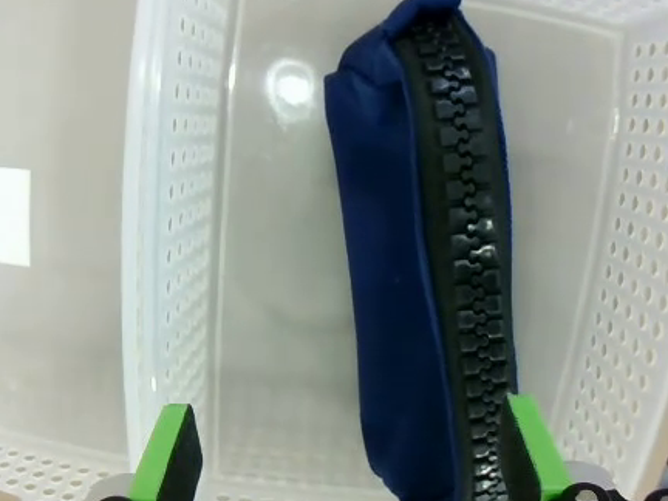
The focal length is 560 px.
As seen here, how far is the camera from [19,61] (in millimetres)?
243

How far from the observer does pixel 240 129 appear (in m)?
0.252

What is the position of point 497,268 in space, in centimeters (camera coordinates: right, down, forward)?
(4.9, 0.5, 16.5)

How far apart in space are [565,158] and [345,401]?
0.532ft

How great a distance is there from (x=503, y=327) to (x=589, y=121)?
13.7cm

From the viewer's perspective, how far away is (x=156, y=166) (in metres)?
0.186

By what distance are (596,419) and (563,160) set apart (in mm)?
125

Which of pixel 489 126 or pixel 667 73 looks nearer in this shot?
pixel 489 126

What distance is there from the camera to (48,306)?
27.1cm

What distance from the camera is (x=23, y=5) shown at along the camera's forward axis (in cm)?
23.6

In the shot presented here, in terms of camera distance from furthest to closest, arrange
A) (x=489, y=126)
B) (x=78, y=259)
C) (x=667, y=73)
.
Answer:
1. (x=78, y=259)
2. (x=667, y=73)
3. (x=489, y=126)

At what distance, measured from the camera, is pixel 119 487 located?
0.345 ft

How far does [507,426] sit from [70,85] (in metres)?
0.241

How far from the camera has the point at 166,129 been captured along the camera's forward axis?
0.187m

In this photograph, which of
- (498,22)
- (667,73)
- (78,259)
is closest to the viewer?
(667,73)

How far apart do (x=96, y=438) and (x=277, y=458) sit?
10.4cm

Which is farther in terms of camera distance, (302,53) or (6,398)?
(6,398)

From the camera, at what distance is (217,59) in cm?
23.2

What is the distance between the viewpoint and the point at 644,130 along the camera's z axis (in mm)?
223

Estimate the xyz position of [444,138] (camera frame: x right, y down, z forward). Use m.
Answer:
(0.032, -0.033, 0.159)

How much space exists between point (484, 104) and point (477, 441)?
0.353 feet

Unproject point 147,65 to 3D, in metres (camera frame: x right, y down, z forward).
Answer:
(-0.062, -0.061, 0.174)

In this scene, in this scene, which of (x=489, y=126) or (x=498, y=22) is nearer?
(x=489, y=126)
